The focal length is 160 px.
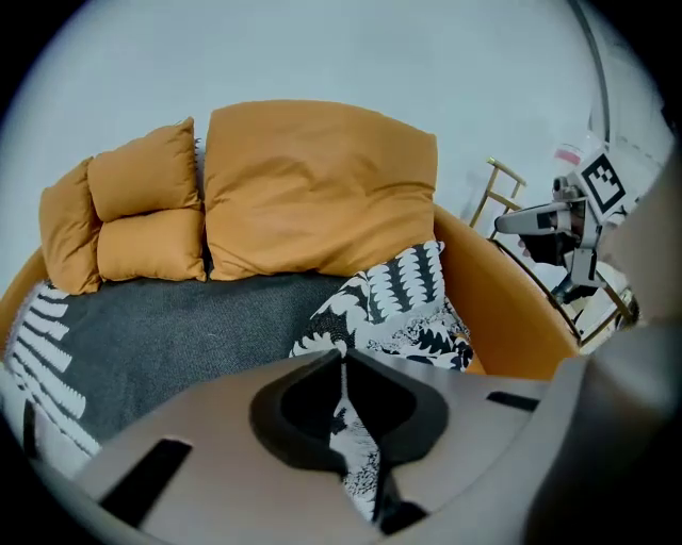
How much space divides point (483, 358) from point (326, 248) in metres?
0.41

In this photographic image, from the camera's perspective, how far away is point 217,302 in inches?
9.43

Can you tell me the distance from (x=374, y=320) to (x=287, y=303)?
15.7cm

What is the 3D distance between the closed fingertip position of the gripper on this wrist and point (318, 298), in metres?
0.19

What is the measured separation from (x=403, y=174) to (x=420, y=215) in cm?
9.4

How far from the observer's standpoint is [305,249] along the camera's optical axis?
281 mm

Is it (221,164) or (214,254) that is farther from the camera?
(214,254)

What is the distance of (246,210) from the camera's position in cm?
24.5

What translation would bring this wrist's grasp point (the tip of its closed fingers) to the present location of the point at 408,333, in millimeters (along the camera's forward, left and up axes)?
(154, -108, -56)

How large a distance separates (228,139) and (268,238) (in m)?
0.19

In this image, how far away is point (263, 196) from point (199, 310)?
22.6cm

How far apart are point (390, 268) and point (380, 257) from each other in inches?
1.22

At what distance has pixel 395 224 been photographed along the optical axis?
304 mm

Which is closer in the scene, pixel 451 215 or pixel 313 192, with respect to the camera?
pixel 313 192

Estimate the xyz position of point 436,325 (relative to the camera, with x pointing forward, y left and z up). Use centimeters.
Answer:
(26.6, -17.3, -9.9)

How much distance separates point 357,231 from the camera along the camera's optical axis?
0.29m

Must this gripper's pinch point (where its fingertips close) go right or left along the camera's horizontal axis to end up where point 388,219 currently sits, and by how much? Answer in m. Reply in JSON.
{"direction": "right", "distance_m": 0.080}

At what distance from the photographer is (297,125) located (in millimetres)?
206

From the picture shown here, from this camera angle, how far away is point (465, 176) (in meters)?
0.51

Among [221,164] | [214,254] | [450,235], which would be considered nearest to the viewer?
[221,164]

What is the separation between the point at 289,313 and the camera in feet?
0.85

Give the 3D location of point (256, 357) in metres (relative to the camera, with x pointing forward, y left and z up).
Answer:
(0.198, 0.123, -0.122)

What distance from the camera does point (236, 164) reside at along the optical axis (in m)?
0.21

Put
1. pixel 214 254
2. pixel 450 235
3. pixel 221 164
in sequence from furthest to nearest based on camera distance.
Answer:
pixel 450 235 > pixel 214 254 > pixel 221 164

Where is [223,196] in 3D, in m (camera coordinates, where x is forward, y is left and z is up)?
(0.233, 0.212, 0.134)

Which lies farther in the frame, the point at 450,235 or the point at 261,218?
the point at 450,235

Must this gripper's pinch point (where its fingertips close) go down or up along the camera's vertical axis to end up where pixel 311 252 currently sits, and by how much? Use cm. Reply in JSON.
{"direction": "up", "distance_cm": 8.7}
